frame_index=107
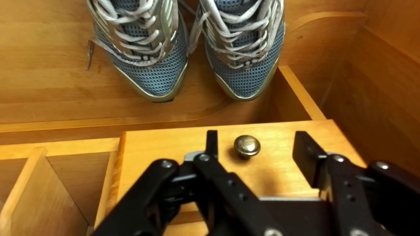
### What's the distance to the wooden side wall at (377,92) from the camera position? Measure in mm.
Roughly 315 mm from the viewpoint.

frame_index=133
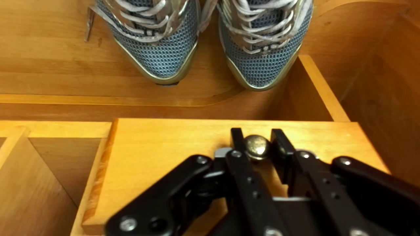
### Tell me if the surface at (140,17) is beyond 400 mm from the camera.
no

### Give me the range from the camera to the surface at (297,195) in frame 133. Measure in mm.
I'd say 114 mm.

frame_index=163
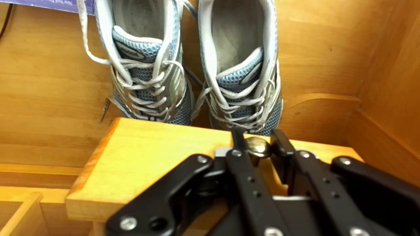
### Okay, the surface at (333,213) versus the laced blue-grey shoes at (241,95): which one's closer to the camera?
It looks like the surface at (333,213) is nearer.

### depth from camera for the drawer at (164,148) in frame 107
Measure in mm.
That's 202 mm.

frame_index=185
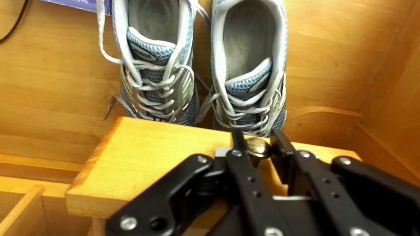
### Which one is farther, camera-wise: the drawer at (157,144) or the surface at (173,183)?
the drawer at (157,144)

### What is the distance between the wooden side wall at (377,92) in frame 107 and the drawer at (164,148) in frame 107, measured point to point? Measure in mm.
It's about 286 mm.

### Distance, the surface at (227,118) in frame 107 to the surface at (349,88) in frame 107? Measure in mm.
197 mm

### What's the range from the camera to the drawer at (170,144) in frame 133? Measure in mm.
I'd estimate 170 mm.

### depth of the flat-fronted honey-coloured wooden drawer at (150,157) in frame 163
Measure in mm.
Approximately 158 mm.

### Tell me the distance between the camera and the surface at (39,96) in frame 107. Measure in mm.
Estimated at 356 mm.

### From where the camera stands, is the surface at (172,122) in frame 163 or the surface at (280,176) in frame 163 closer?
Pretty sure it's the surface at (280,176) in frame 163.

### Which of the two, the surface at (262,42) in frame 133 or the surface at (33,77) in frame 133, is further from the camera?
The surface at (33,77) in frame 133 is more distant.

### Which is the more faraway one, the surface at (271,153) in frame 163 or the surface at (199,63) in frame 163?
My answer is the surface at (199,63) in frame 163.

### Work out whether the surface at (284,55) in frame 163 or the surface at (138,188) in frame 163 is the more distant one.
The surface at (284,55) in frame 163, it's more distant.

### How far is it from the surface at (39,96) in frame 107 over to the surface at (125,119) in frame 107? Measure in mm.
My estimate is 125 mm.

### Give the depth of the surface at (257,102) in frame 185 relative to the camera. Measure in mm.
It's 256 mm away.

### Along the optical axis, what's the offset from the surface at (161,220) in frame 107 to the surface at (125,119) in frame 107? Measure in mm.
Around 300 mm deeper.

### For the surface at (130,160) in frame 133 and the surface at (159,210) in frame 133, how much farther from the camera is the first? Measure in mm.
My estimate is 71 mm.

